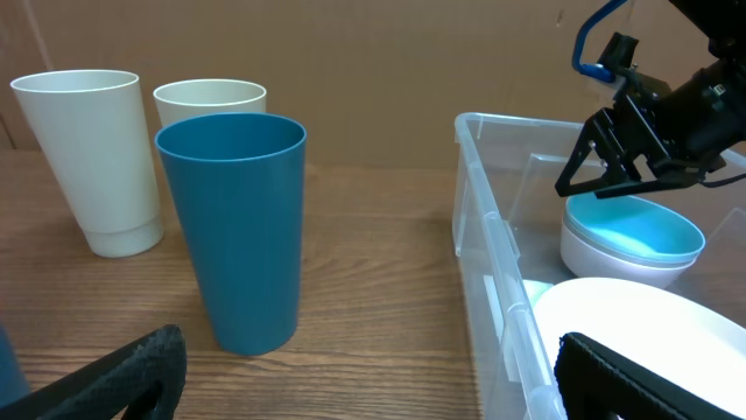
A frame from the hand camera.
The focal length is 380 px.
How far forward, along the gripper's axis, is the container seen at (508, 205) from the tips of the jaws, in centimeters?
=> 34.2cm
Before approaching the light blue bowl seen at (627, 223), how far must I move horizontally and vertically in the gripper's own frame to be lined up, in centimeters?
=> 27.5cm to the right and 11.9cm down
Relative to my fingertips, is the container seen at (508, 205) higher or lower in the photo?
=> higher
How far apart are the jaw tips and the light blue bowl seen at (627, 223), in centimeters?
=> 41.7cm
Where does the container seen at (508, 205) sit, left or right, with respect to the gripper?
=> right
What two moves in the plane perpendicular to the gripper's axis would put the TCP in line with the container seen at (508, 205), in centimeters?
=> 16.2cm to the right and 12.3cm down
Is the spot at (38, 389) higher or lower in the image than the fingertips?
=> lower
